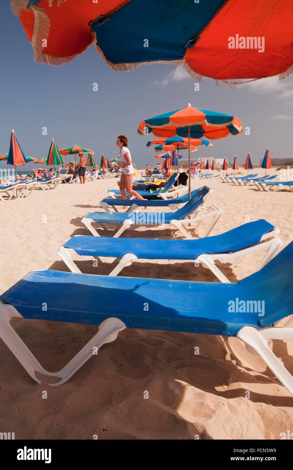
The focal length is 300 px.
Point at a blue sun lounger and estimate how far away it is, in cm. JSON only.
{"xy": [179, 247], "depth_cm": 305.9}
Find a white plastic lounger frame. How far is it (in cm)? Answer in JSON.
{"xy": [203, 258], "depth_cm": 277.1}
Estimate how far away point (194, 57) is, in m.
2.43
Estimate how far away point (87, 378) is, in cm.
206.8
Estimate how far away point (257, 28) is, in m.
2.19
